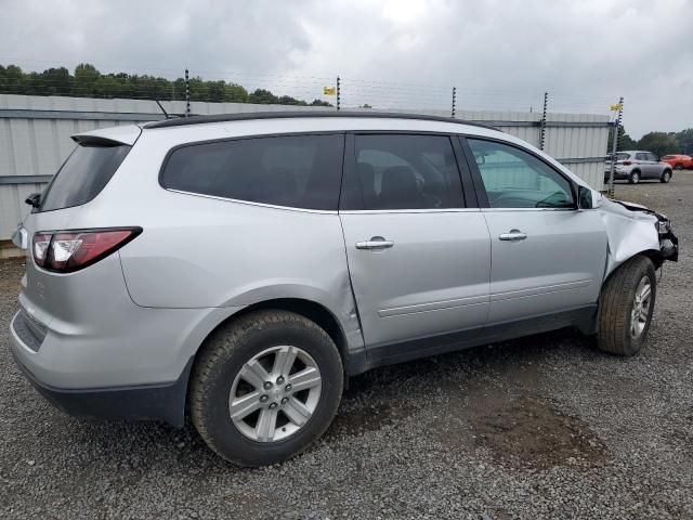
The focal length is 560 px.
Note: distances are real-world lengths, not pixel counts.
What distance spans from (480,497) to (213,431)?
124cm

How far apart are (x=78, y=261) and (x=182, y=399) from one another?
750mm

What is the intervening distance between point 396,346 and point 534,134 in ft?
37.7

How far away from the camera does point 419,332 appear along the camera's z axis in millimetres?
3180

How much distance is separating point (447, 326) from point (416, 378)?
699mm

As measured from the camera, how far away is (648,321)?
4344mm

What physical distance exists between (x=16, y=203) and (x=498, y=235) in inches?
273

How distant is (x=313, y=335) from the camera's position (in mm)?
2740

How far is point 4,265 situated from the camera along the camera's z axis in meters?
7.48

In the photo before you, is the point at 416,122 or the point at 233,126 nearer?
the point at 233,126

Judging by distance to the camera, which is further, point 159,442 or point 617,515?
point 159,442

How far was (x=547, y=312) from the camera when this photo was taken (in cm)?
376

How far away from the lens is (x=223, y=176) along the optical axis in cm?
267

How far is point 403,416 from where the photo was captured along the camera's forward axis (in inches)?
130

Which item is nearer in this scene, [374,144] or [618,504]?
[618,504]

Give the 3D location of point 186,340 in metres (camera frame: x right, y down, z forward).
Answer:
(-0.70, 0.35, 2.45)

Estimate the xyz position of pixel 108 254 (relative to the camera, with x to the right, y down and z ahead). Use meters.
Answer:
(-0.97, -0.02, 2.29)

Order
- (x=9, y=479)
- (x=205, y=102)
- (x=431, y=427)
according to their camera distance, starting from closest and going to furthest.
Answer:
1. (x=9, y=479)
2. (x=431, y=427)
3. (x=205, y=102)

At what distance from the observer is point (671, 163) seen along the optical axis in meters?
36.3

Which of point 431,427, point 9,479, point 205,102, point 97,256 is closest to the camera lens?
point 97,256

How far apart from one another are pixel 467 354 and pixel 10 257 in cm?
667

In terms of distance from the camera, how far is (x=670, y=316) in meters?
5.27

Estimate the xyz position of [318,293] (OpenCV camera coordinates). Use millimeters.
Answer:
(-134, 160, 2729)
